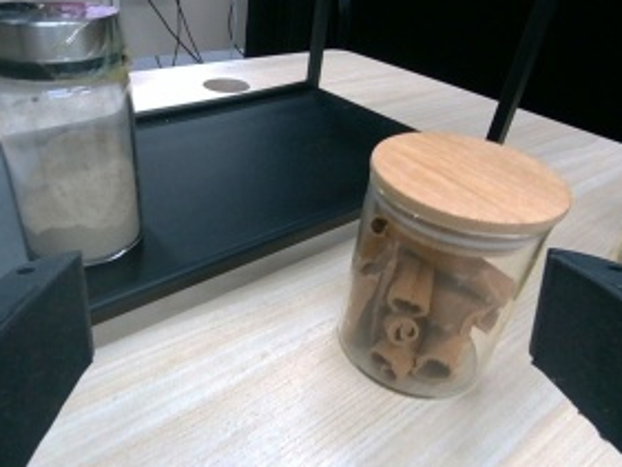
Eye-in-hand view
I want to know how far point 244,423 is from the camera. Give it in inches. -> About 6 in from the camera.
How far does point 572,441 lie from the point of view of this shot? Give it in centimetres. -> It's 17 cm away.
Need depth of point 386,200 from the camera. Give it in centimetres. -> The camera is 14 cm from point 386,200.
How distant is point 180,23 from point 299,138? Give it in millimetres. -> It's about 1585 mm.
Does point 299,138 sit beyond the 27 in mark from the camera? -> No
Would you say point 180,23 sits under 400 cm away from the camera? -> Yes
